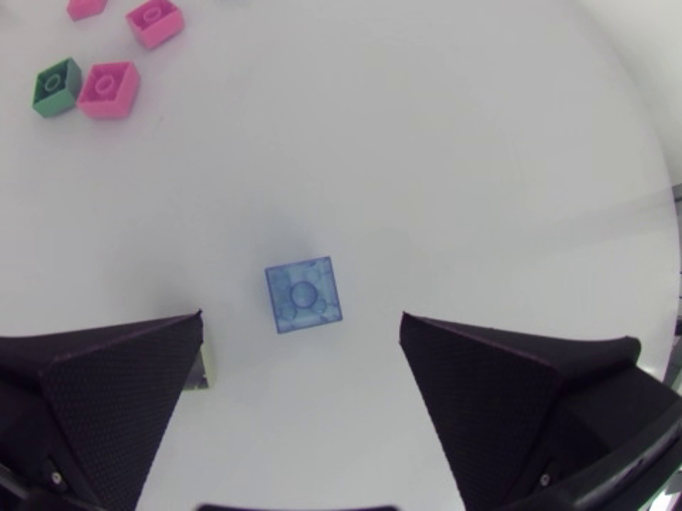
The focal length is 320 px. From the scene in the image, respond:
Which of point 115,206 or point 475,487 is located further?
point 115,206

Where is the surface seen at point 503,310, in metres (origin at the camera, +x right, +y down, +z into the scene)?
(0.111, 0.038, 0.199)

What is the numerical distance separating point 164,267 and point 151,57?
0.146 m

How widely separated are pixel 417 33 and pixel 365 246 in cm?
17.9

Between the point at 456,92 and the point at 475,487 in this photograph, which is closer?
the point at 475,487

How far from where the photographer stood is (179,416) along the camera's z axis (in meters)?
0.149

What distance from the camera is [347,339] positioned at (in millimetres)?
174

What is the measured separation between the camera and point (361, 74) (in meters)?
0.192

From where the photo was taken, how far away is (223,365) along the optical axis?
0.518 ft

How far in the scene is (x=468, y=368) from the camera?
67mm

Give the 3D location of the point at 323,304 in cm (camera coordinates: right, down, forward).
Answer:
(-0.8, 2.3, 15.0)

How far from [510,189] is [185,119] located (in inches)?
8.80

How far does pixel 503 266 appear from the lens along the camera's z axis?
0.662 feet

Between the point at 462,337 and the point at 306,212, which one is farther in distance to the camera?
the point at 306,212

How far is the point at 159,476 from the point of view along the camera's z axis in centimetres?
14.1

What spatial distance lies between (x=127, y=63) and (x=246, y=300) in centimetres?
16.1

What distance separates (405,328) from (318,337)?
0.260ft

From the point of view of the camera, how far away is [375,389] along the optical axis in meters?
0.175

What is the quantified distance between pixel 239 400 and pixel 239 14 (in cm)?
25.6

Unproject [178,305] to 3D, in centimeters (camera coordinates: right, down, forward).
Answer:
(-8.6, 2.8, 15.5)

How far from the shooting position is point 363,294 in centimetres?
17.8
